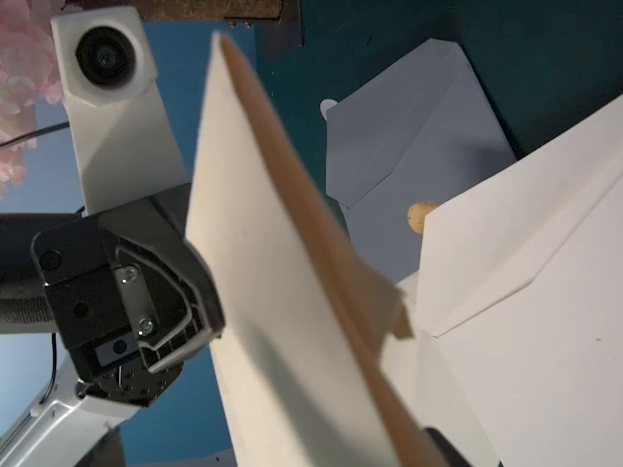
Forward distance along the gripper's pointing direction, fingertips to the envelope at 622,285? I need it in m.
0.099 m
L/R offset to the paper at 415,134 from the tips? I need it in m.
0.120 m right
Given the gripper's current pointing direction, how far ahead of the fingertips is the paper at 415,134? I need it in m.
0.253 m
